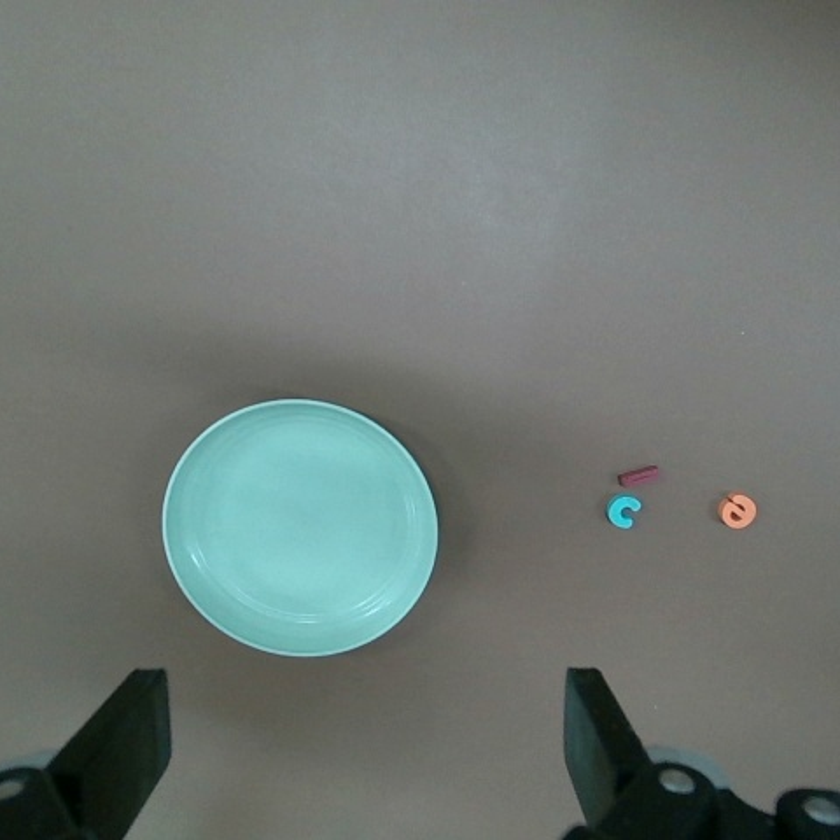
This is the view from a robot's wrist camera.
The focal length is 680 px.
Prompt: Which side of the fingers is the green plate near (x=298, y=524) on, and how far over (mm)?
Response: left by 74

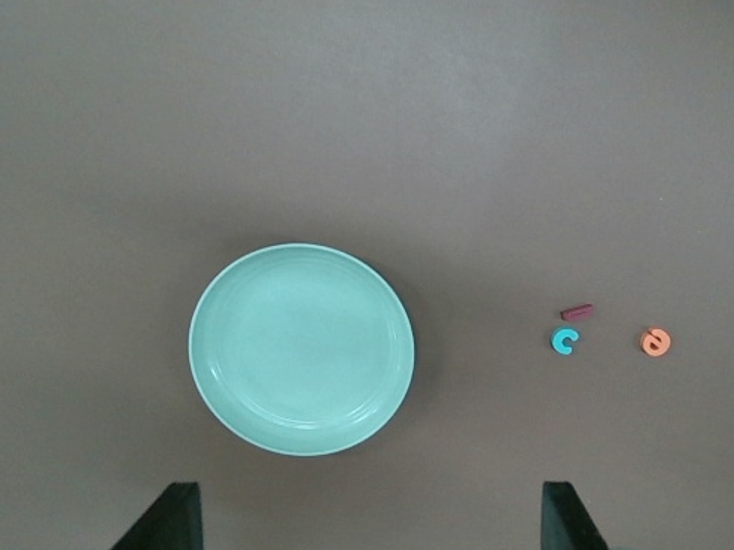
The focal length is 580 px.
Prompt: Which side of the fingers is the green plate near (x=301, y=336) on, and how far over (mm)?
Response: left by 88

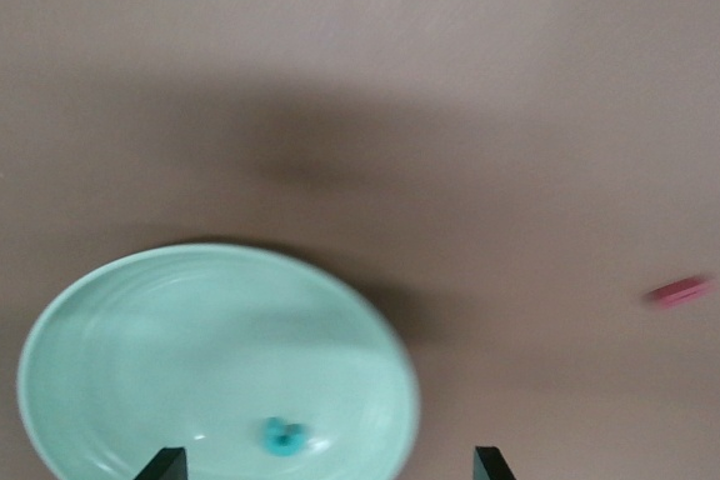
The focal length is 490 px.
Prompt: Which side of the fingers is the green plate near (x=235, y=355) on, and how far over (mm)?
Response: left by 57

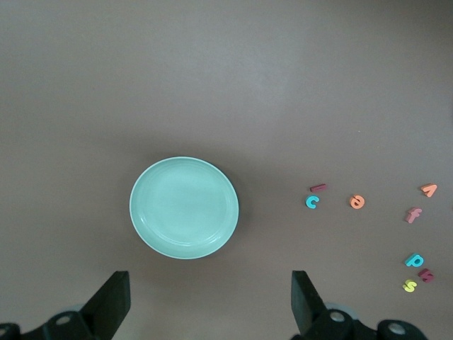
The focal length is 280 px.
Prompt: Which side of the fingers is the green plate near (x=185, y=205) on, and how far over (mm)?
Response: left by 72

